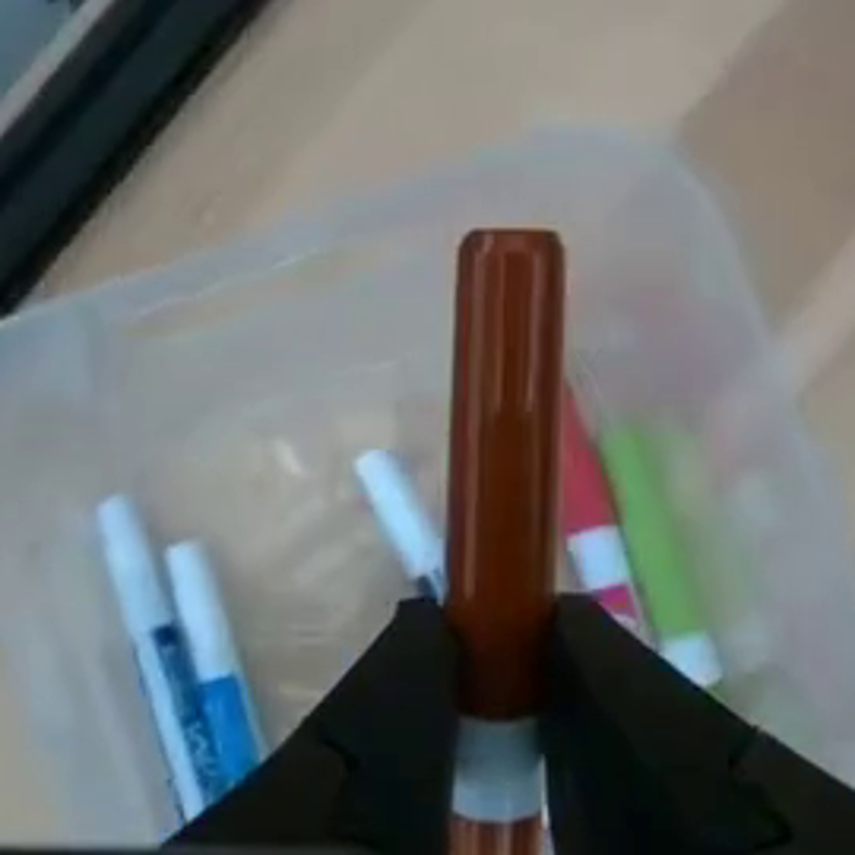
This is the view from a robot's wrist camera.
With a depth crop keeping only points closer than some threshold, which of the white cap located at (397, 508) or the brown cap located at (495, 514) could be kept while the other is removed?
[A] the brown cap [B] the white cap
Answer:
[A] the brown cap
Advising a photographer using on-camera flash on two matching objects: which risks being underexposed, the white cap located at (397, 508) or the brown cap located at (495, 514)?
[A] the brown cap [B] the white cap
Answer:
[B] the white cap
